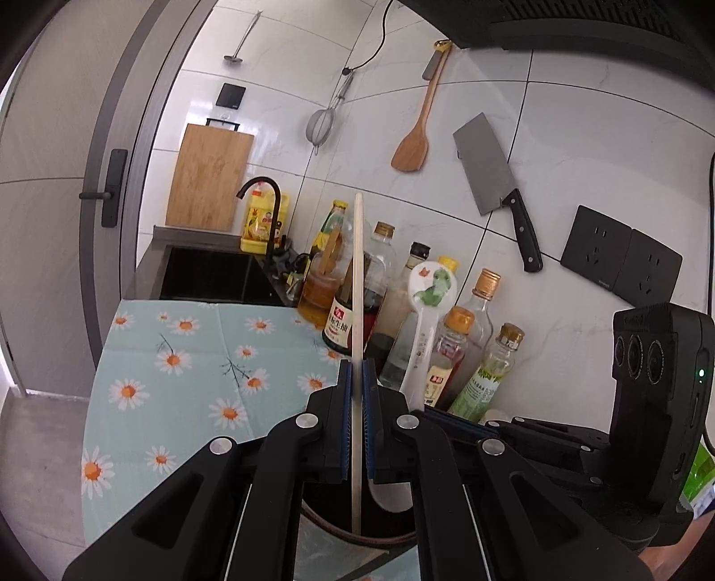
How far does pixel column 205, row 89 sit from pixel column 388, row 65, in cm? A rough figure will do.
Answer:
About 61 centimeters.
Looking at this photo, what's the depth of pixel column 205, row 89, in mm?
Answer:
I'd say 621 millimeters.
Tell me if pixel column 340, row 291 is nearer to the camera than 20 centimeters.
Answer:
No
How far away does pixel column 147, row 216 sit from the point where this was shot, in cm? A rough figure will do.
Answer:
It's 73 centimeters away.
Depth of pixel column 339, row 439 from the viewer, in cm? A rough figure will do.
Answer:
The depth is 7 centimeters.
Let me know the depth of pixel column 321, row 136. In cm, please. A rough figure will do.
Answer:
80 centimeters.
